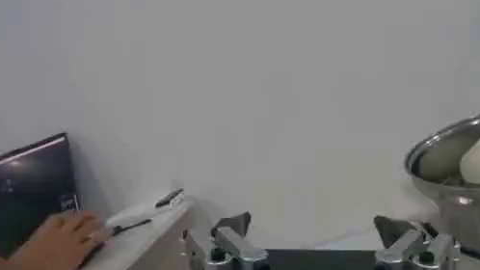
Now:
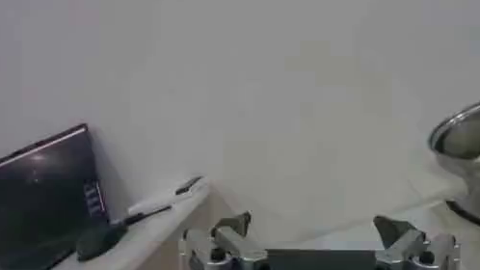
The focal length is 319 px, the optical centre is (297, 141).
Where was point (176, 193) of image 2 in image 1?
[157, 206]
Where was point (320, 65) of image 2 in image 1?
[304, 81]
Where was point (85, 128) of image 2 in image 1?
[65, 138]
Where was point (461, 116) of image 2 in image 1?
[437, 137]
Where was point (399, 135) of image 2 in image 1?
[380, 152]
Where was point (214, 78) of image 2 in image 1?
[198, 91]
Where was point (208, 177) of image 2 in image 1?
[189, 191]
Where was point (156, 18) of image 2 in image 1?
[142, 30]
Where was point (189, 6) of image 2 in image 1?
[175, 19]
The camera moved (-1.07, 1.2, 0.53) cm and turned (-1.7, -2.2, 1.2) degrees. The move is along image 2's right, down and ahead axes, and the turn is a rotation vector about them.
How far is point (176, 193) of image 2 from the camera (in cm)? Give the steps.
Match in image 1: (157, 206)
Lens distortion: small
Without the rotation = (157, 206) rotated by (1.7, 2.2, -1.2) degrees = (173, 198)
Disparity in y = 198 − 193 = 5 px, too small to triangulate
Depth ≈ 71.2 cm
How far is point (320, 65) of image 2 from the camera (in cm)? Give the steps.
Match in image 1: (304, 81)
Lens distortion: small
Without the rotation = (304, 81) rotated by (1.7, 2.2, -1.2) degrees = (315, 71)
Disparity in y = 71 − 65 = 6 px, too small to triangulate
Depth ≈ 67.4 cm
